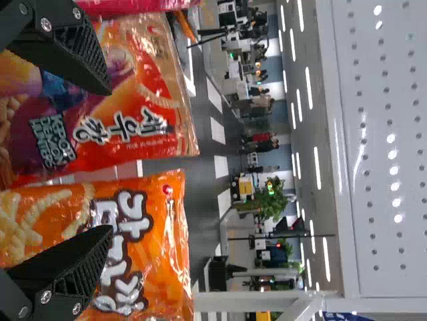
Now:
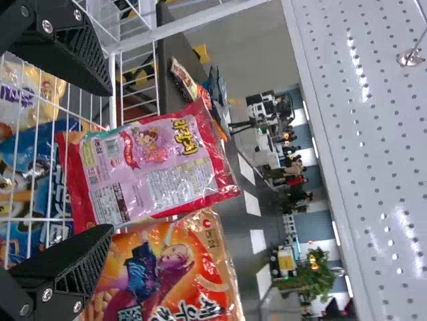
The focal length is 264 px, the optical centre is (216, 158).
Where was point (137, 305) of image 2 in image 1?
[57, 115]
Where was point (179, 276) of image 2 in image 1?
[114, 85]
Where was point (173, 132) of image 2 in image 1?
out of view
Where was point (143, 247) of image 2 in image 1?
hidden
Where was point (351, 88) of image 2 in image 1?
out of view
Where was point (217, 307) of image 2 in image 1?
[164, 124]
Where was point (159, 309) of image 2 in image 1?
[88, 121]
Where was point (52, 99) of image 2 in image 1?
out of view
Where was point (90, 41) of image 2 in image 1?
on the gripper
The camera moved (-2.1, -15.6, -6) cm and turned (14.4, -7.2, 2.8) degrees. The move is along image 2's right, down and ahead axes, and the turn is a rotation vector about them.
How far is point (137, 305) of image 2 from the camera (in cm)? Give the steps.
Match in image 1: (57, 115)
Lens distortion: small
With the camera's turn undone = (57, 115) rotated by (-14.4, 7.2, -2.8) degrees = (100, 189)
Shift in y = 189 - 305 = -116 px
Pixels from centre = 189 - 158 = 31 px
Depth = (focal length * move down - pixels from centre * move ahead) / shift = (264 * (-15.6) - 31 * (-6)) / (-116) = (-4118.4 - (-186)) / (-116) = -3932.4 / (-116) = 33.9 cm
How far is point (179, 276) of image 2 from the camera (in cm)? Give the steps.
Match in image 1: (114, 85)
Lens distortion: small
With the camera's turn undone = (114, 85) rotated by (-14.4, 7.2, -2.8) degrees = (152, 159)
Shift in y = 159 - 276 = -117 px
Pixels from centre = 159 - 158 = 1 px
Depth = (focal length * move down - pixels from centre * move ahead) / shift = (264 * (-15.6) - 1 * (-6)) / (-117) = (-4118.4 - (-6)) / (-117) = -4112.4 / (-117) = 35.1 cm
